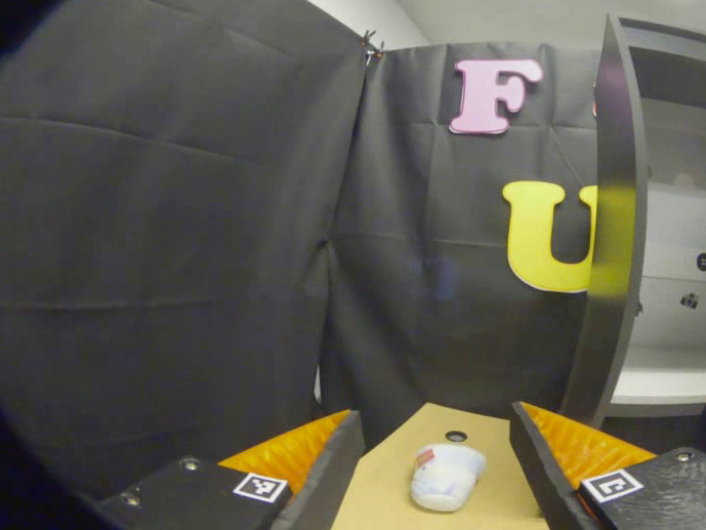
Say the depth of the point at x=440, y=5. around 68.7 in
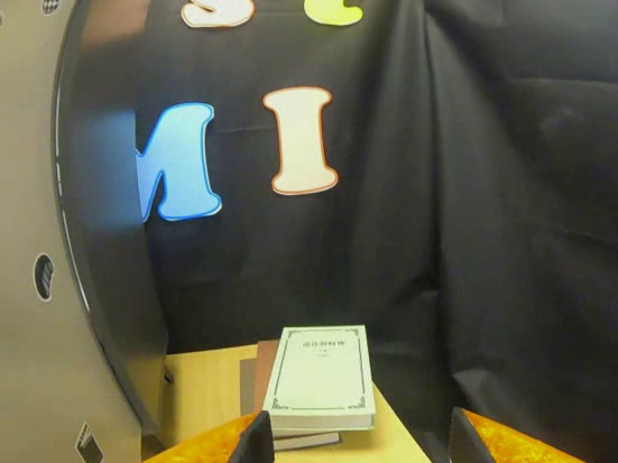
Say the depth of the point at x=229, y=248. around 32.8 in
